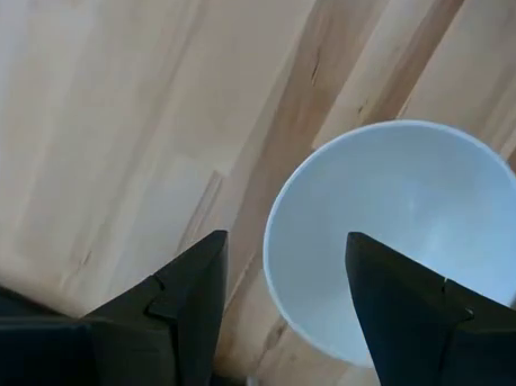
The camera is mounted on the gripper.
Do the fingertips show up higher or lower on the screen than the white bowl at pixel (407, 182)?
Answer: lower
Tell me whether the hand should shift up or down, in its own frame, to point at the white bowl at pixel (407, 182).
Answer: down
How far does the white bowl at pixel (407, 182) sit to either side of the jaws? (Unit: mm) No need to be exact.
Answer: right: 90
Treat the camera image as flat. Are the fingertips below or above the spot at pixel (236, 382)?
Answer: above
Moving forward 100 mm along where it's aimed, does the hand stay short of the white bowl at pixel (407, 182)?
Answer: yep
